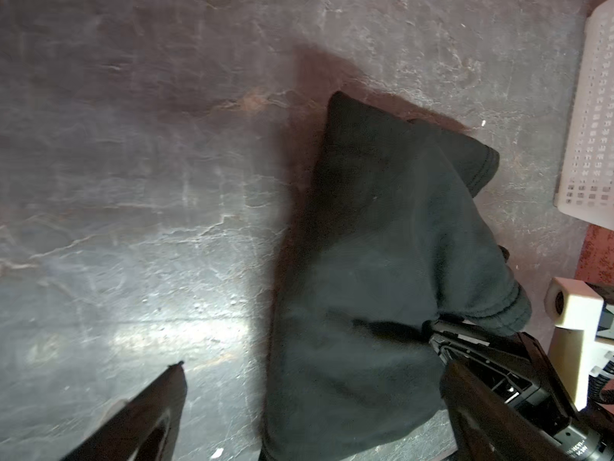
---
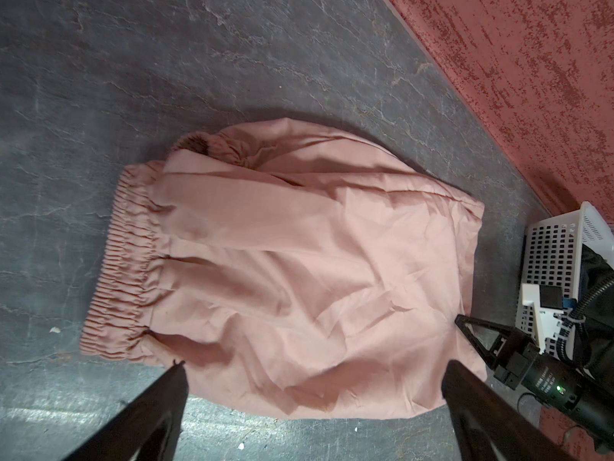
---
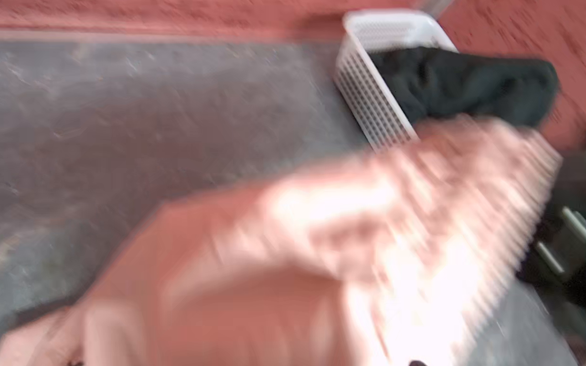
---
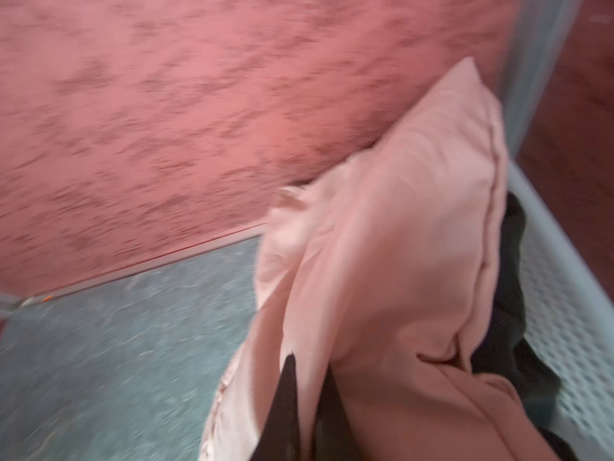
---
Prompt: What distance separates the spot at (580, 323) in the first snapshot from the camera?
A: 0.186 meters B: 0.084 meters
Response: A

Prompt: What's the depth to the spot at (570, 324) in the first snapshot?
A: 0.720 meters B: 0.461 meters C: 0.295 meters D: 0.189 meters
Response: D

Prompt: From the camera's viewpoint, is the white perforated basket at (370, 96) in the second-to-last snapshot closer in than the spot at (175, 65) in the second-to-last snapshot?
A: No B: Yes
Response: A

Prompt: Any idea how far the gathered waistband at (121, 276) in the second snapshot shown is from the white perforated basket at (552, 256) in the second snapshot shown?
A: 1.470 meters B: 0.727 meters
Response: B

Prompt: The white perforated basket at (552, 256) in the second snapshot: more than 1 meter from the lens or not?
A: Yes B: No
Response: B

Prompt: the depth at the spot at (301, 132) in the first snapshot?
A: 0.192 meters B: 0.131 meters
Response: A

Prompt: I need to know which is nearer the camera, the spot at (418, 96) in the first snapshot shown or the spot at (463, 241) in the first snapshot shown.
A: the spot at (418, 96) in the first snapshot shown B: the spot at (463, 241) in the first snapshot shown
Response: B

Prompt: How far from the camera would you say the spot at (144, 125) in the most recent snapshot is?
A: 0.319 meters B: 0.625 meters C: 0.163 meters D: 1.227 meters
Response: A

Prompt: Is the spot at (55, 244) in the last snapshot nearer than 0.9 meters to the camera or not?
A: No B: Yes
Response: B

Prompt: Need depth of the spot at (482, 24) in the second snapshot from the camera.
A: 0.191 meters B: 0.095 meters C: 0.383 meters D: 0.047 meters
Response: C

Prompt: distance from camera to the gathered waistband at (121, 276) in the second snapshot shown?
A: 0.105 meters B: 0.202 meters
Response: B

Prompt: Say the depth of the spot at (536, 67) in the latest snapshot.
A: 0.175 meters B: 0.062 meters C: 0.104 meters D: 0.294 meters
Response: D

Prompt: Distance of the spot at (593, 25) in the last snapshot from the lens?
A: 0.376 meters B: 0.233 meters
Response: B

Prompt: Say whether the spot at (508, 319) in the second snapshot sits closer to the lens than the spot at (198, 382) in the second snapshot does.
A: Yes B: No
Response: B

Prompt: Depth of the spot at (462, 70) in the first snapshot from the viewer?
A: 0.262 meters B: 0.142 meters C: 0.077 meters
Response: A

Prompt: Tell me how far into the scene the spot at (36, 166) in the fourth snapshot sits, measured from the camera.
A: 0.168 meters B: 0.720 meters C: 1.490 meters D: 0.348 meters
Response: D

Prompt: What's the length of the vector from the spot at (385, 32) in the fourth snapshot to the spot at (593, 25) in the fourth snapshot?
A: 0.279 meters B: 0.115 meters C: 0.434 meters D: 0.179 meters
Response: D

